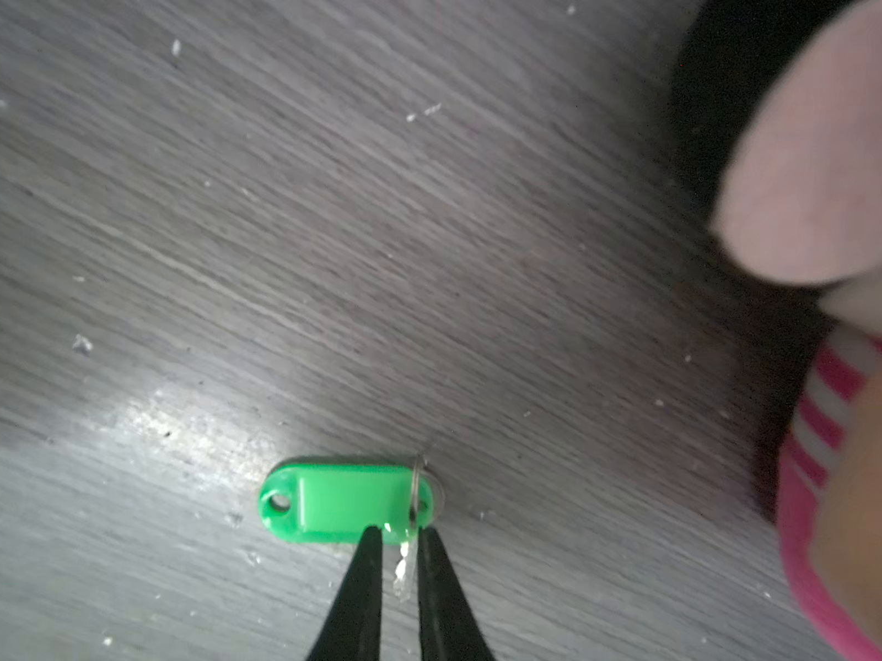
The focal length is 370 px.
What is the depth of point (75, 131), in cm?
8.7
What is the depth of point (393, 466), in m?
0.105
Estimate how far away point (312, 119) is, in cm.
9.0
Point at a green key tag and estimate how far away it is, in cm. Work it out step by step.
Location: (320, 501)
Endpoints: (258, 502), (435, 504)
Size in the image = sqrt((435 - 258)**2 + (504 - 502)**2) = 177 px
Physical size ~ 5.0 cm
Distance = focal length * physical size / size in the image = 370 * 5.0 / 177 = 10.5 cm
